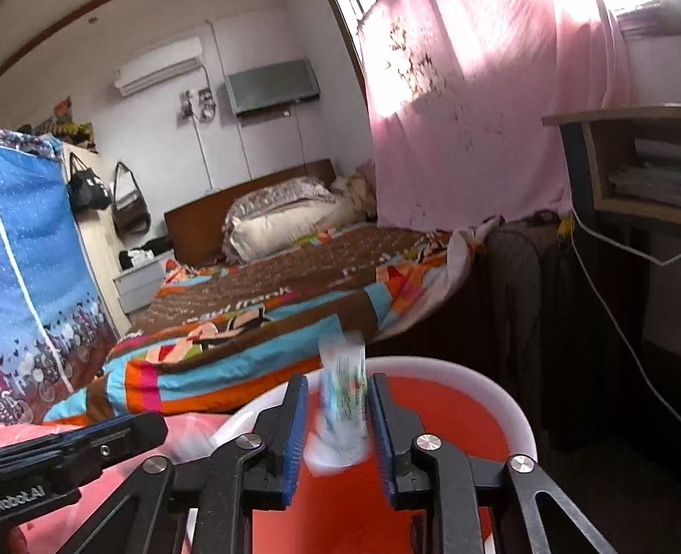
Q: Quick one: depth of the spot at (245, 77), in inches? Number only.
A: 84.3
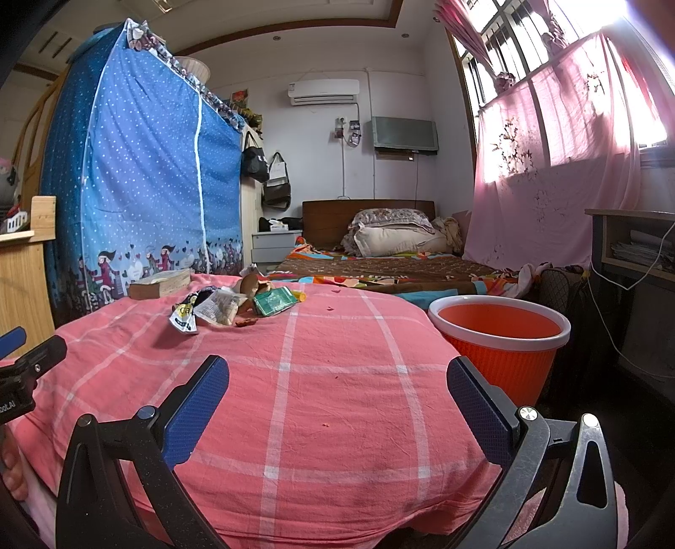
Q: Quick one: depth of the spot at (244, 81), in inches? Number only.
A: 95.6
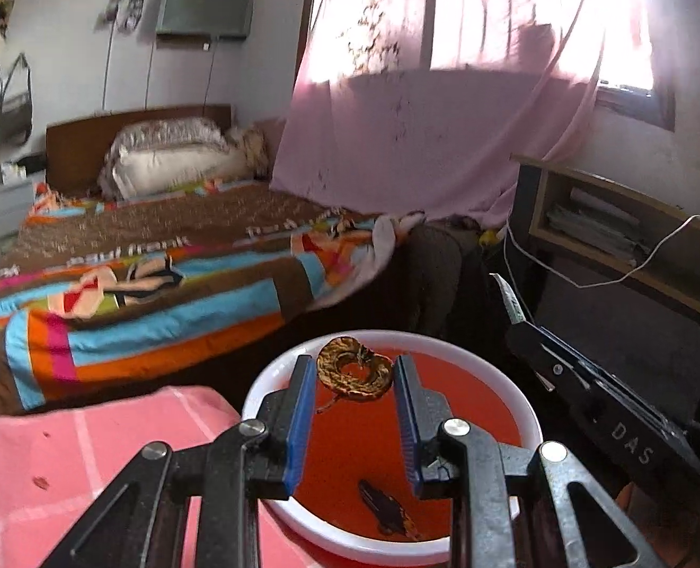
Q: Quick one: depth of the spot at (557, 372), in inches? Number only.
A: 4.9
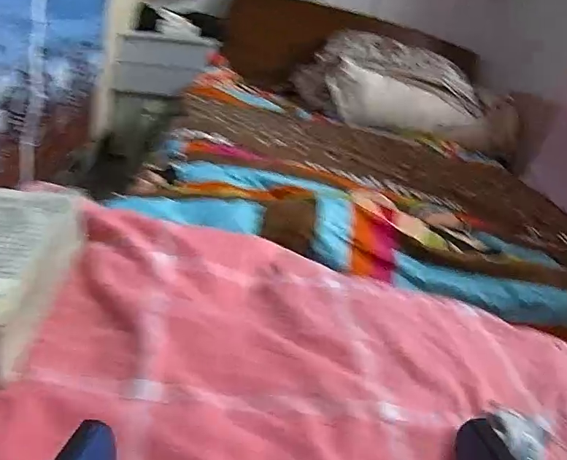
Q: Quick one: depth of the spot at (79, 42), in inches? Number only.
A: 47.1
